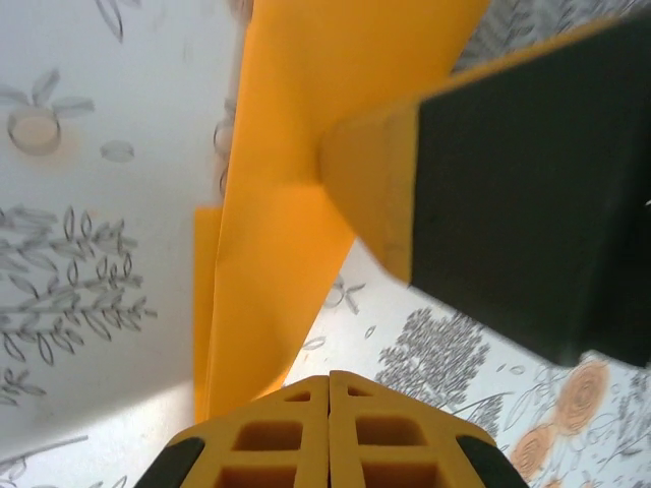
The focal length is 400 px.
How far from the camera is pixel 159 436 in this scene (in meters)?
0.101

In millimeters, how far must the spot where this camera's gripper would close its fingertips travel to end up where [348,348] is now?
30

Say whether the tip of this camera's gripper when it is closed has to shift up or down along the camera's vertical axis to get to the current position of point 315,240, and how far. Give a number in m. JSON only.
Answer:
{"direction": "up", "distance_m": 0.036}

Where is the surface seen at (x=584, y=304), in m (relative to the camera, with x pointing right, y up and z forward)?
(0.044, -0.010, 0.066)

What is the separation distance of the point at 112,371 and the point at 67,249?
30 millimetres

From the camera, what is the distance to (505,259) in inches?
2.70

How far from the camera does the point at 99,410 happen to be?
0.305 ft

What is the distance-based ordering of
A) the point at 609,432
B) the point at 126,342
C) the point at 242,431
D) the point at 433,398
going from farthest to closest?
the point at 609,432, the point at 433,398, the point at 126,342, the point at 242,431

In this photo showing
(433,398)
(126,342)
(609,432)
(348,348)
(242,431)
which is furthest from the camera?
(609,432)

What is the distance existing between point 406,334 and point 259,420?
7.3 centimetres

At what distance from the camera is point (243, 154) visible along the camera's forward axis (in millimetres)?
94

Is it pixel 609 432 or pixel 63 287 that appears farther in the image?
pixel 609 432

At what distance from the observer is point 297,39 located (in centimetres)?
9.3

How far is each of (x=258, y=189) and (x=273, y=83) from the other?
0.98 inches

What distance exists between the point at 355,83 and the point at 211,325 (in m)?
0.072

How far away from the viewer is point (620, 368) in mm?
207

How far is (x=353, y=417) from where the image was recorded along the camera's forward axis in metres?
0.070

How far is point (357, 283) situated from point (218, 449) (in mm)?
67

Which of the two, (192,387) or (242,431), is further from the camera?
(192,387)

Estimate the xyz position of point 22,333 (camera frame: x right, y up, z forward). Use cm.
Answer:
(-6.3, -1.9, 8.3)

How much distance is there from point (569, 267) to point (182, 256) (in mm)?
79

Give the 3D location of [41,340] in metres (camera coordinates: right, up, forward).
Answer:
(-0.060, -0.021, 0.085)

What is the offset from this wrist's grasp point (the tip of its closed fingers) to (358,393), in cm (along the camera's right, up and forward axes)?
(0.6, 0.4, -1.2)

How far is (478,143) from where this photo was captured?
0.063 m

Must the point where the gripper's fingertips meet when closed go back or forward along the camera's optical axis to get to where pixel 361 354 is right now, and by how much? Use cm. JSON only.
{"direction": "forward", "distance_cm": 3.2}

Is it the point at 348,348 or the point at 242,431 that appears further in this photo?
the point at 348,348

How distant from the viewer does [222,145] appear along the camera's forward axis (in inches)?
3.69
